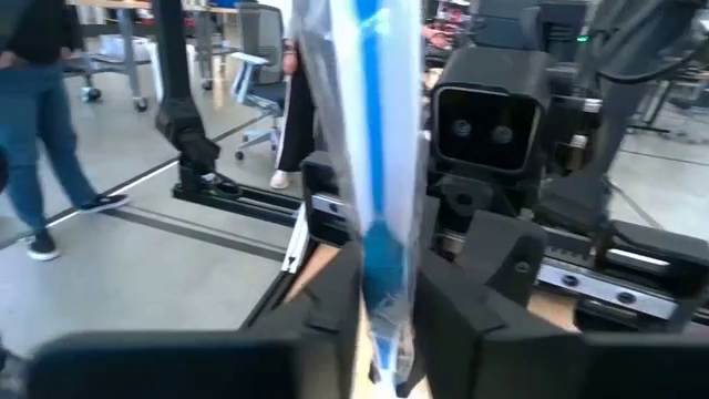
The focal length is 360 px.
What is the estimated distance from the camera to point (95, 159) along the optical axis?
2638 millimetres

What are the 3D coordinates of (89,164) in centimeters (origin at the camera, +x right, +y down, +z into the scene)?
(-188.1, -23.3, 253.8)

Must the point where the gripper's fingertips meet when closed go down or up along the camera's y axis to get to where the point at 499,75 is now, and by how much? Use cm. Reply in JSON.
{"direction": "up", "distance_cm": 7.1}

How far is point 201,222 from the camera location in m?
2.06

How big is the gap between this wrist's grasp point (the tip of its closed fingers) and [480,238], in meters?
0.06

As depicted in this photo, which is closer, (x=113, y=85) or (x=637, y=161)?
(x=637, y=161)

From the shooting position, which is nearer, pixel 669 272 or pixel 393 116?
pixel 393 116

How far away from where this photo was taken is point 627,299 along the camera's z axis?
0.512 feet

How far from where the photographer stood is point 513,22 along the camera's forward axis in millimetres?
192

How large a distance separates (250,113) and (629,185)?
383.8 cm

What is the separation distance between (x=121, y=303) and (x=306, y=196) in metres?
1.62

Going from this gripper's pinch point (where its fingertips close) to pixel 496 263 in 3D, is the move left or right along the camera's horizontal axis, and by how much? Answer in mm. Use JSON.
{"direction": "right", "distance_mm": 46}

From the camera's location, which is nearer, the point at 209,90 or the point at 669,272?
the point at 669,272

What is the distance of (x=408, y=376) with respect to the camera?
11.5cm

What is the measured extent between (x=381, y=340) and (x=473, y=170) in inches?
4.30

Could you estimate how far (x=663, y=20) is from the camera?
0.995 ft

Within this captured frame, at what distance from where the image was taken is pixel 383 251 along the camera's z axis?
86 mm

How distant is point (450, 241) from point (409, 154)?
0.384 ft

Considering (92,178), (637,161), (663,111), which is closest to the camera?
(92,178)

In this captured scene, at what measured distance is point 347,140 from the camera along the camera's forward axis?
73 millimetres

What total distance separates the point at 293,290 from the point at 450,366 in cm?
42.0

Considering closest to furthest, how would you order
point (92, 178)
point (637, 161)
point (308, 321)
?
point (308, 321) → point (92, 178) → point (637, 161)

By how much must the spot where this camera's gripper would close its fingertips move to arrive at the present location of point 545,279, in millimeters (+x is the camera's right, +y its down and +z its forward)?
(82, 21, 63)

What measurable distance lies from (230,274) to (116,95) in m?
3.54

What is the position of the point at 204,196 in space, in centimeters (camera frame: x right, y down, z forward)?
(-26.0, -0.1, 62.7)

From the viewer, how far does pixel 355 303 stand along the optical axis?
0.272 feet

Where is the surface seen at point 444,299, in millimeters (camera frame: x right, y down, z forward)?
(20, 22, 79)
